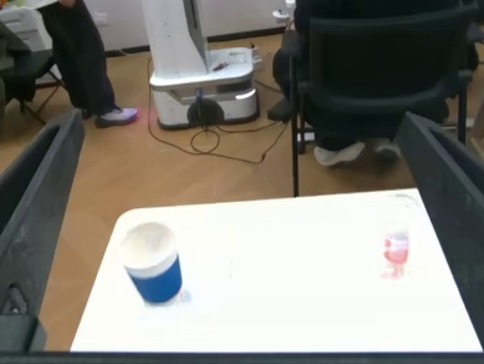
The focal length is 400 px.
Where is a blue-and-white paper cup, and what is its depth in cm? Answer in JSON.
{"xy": [151, 261], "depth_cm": 47.5}
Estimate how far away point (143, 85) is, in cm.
282.8
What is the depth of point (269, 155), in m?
1.950
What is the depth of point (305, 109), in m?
1.368
